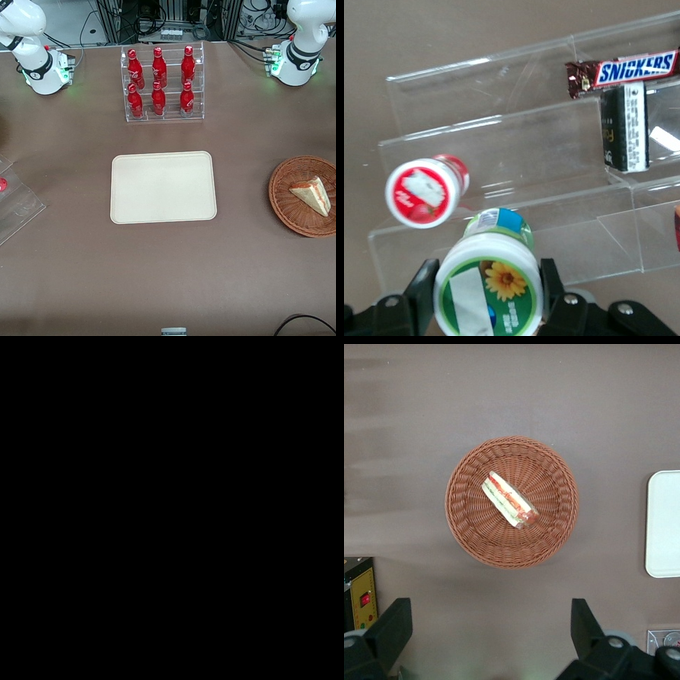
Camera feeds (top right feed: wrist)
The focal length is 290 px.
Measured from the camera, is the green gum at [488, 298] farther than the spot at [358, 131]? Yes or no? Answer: No
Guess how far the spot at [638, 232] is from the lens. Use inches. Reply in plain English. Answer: The spot at [638, 232] is at a depth of 10.1 inches.
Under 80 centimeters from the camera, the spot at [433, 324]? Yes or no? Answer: Yes
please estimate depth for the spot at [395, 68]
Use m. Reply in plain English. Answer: The range from the camera to the spot at [395, 68] is 0.384 meters.
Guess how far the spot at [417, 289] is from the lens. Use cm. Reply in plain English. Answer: The spot at [417, 289] is at a depth of 11.6 centimeters.
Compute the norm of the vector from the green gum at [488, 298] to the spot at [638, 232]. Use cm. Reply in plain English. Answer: The spot at [638, 232] lies at a distance from the green gum at [488, 298] of about 16.9 centimeters.
